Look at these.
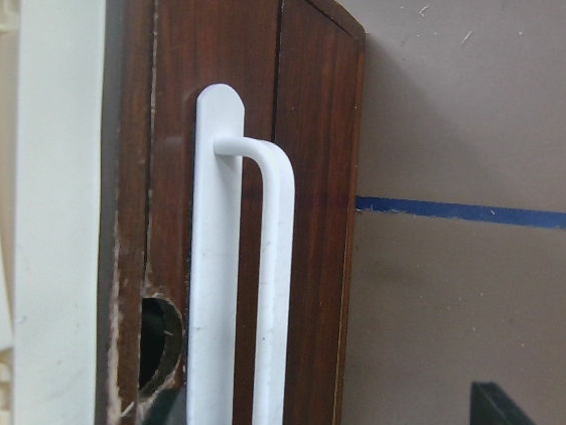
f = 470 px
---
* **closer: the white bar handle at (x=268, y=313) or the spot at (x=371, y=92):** The white bar handle at (x=268, y=313)
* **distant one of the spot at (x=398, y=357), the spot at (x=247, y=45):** The spot at (x=398, y=357)
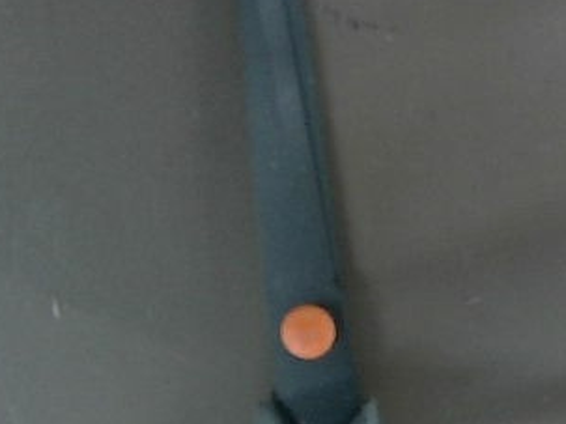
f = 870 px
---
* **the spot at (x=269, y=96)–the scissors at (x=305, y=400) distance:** 6 centimetres
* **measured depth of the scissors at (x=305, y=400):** 16 centimetres
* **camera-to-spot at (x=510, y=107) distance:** 15 centimetres
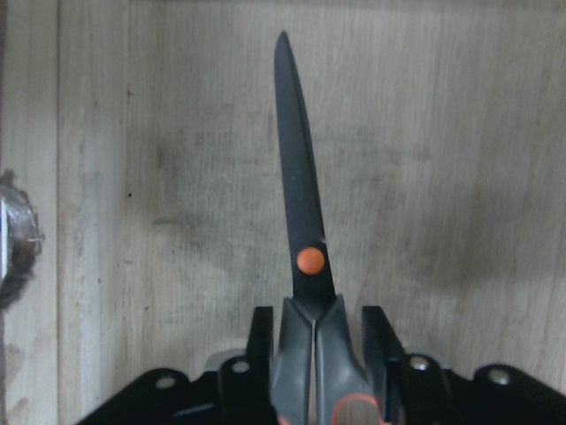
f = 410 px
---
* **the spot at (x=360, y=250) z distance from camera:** 19 centimetres
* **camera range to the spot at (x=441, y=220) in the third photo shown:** 19 centimetres
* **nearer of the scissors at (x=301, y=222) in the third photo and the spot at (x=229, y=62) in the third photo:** The scissors at (x=301, y=222) in the third photo
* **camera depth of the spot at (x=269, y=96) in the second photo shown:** 16 centimetres
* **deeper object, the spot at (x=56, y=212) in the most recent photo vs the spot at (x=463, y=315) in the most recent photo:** The spot at (x=463, y=315) in the most recent photo
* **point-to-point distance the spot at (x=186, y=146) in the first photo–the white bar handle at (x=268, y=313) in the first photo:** 7 centimetres
